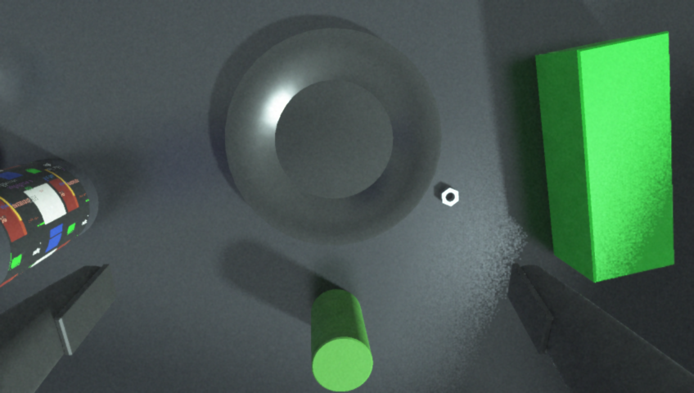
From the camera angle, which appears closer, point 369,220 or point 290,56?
point 290,56

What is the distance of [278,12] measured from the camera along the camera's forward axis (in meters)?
0.334

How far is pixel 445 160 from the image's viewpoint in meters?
0.370

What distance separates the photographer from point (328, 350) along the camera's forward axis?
0.314 metres

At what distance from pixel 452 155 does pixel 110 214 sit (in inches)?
10.74

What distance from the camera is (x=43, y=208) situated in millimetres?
286

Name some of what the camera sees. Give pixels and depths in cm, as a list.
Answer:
- block (609, 154): 31.6 cm
- cylinder (339, 341): 31.4 cm
- nut (452, 199): 37.4 cm

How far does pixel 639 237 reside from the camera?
1.092 feet

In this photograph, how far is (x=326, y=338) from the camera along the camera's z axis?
0.317m

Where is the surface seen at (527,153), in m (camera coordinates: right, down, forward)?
(0.146, -0.035, 0.374)

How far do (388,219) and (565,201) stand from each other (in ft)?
0.450

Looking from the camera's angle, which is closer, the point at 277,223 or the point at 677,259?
the point at 277,223

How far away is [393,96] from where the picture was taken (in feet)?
1.134

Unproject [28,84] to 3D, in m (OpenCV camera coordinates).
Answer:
(-0.230, -0.081, 0.332)

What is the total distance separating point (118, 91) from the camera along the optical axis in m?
0.338

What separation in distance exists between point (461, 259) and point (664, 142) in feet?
0.550

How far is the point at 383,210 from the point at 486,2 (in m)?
0.174
